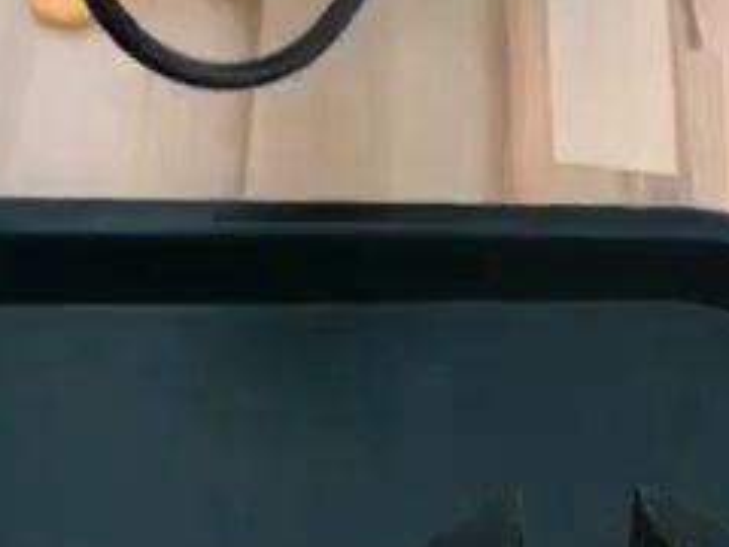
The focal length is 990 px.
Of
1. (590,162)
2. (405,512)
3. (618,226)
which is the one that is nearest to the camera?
(405,512)

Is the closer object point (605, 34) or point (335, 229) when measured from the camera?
point (335, 229)

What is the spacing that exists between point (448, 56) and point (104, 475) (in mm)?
166

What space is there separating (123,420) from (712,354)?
166 mm

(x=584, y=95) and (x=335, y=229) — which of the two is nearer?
(x=335, y=229)

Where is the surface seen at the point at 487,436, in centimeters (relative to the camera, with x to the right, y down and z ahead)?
(3.4, 4.4, 26.6)

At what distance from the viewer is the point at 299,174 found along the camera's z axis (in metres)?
0.299

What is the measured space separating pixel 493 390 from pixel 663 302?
60 millimetres

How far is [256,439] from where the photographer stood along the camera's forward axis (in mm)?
261

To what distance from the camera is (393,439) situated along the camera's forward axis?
0.865ft

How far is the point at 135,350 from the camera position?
10.60 inches

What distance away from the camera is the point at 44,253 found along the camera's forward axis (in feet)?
0.873

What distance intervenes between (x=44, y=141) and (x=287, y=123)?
0.068 metres

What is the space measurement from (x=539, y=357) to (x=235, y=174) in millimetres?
103

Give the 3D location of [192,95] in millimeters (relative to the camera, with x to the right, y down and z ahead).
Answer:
(-50, -52, 308)

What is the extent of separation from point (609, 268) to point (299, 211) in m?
0.089

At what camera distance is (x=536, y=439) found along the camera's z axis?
0.873ft

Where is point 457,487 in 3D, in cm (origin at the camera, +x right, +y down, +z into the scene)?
(2.5, 5.7, 25.9)

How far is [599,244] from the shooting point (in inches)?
10.89

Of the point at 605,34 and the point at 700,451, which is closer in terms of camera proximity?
the point at 700,451

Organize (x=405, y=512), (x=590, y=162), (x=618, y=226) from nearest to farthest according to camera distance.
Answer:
(x=405, y=512)
(x=618, y=226)
(x=590, y=162)

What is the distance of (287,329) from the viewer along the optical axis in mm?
275

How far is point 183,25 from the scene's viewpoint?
0.319 metres
